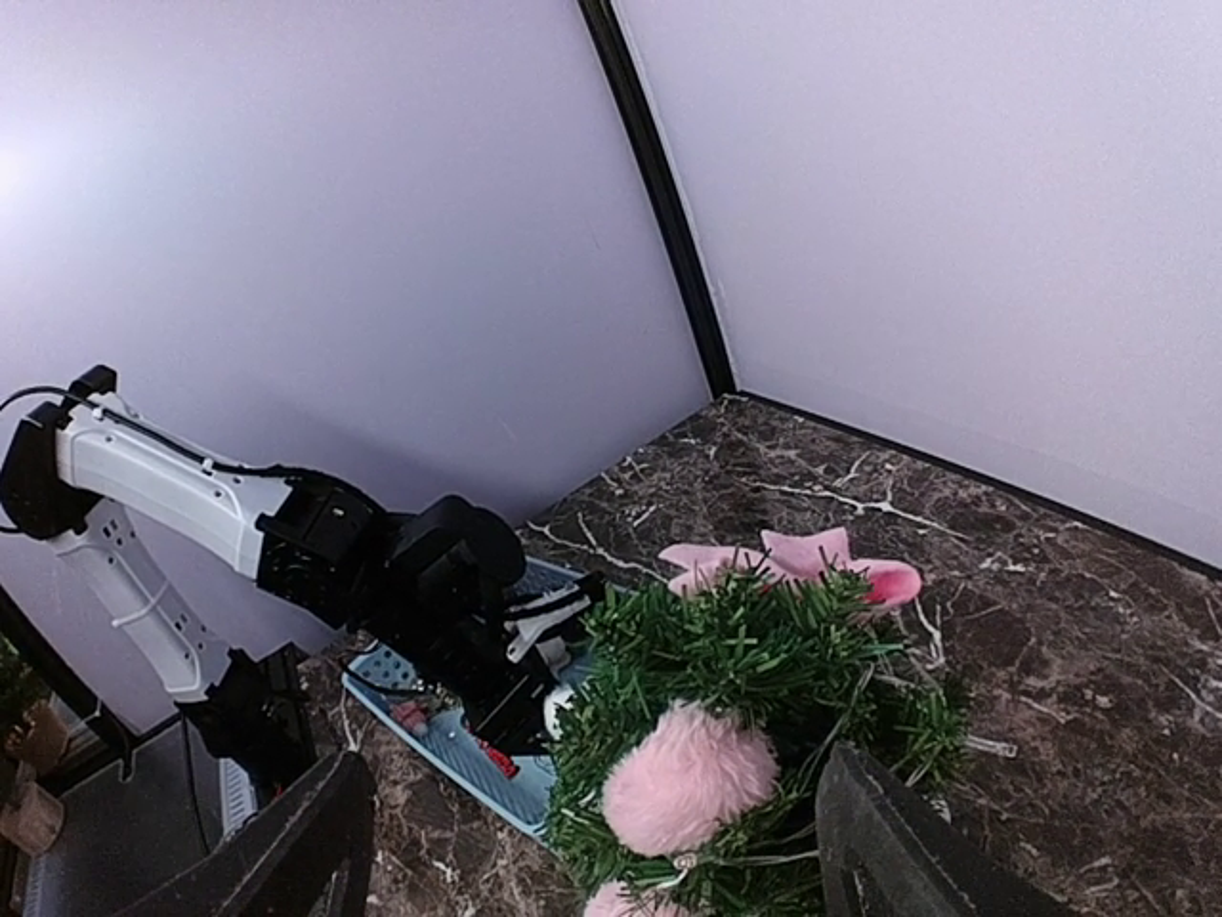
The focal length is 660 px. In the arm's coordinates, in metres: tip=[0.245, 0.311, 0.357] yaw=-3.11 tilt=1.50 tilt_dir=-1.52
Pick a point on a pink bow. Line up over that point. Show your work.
Pink bow: at (791, 558)
Going straight down, the gripper lands: below the picture
Gap right in the picture ~ 0.056 m
Gap up in the picture ~ 0.162 m
Picture right, in the arm's axes = (cos(yaw), sin(yaw)) = (cos(-3.11), sin(-3.11)) = (-1.000, -0.032)
Picture up, in the arm's axes = (-sin(yaw), cos(yaw)) = (0.032, -1.000)
Move = gap right * picture right + gap up * picture up = 0.056 * (-1.000, -0.032) + 0.162 * (0.032, -1.000) = (-0.051, -0.164) m
Target = tip + move = (0.245, 0.311) + (-0.051, -0.164) = (0.194, 0.147) m
Distance to move = sqrt((-0.051)**2 + (-0.164)**2) = 0.172 m
Already lined up (within 0.02 m)? 0.172 >= 0.02, so no
